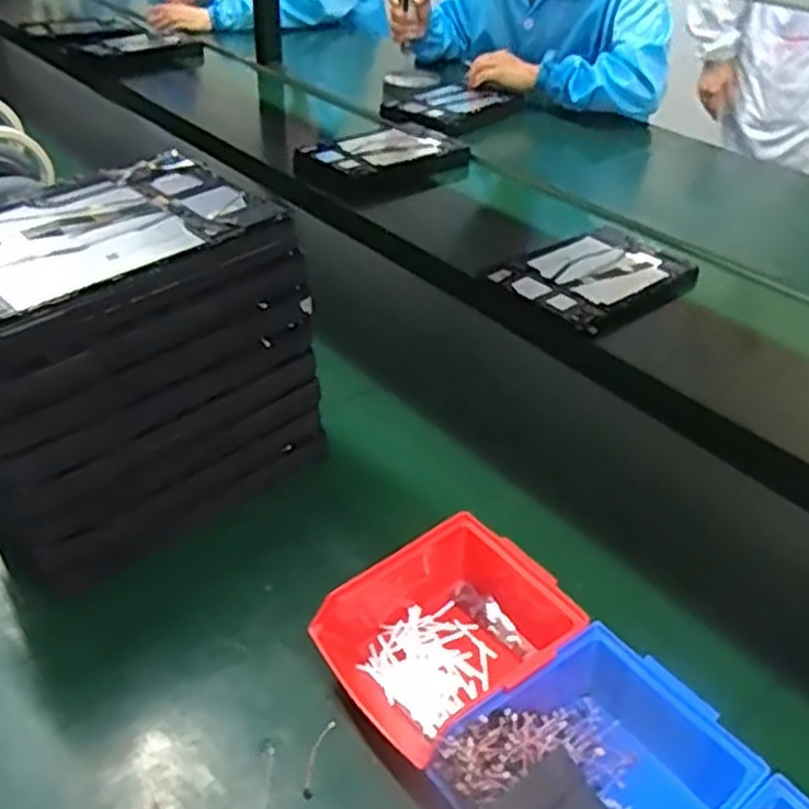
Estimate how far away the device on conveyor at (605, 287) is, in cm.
94.0
